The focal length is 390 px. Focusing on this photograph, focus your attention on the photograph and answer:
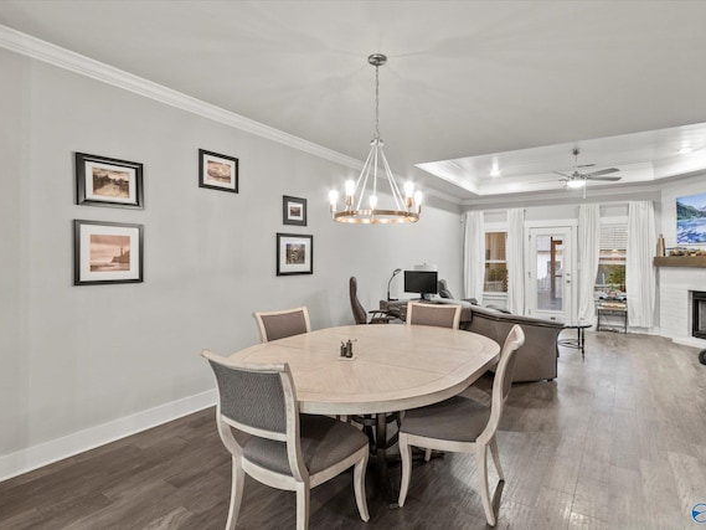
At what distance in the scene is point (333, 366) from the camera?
2.05 metres

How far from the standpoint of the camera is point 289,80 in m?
2.92

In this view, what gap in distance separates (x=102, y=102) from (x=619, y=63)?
11.7 ft

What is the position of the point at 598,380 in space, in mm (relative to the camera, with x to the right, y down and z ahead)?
(2665, 1250, 4109)

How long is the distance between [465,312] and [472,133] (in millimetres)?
1921

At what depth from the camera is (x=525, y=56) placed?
2499 mm

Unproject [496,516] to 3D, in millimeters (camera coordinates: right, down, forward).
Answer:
(726, 1267, 1931)

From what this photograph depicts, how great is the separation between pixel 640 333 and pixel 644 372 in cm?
284

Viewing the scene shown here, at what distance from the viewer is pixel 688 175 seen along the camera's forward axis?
575 centimetres

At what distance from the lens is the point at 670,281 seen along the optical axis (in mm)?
6173

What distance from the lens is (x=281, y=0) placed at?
2024 millimetres

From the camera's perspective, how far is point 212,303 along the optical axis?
3.51m

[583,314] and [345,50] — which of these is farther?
[583,314]

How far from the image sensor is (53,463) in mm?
2565

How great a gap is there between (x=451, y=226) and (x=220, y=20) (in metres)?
6.55

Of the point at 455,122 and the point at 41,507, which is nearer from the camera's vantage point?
the point at 41,507

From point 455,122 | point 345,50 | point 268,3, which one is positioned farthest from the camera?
point 455,122

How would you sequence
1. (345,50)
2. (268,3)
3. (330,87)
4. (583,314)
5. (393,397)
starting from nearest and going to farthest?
1. (393,397)
2. (268,3)
3. (345,50)
4. (330,87)
5. (583,314)

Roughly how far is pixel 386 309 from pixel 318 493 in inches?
120

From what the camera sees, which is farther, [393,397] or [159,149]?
[159,149]

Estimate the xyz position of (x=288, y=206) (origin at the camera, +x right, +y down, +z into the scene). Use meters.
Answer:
(-0.68, -0.62, 4.21)

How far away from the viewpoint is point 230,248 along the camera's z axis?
3.64 metres

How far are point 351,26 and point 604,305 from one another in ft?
23.0
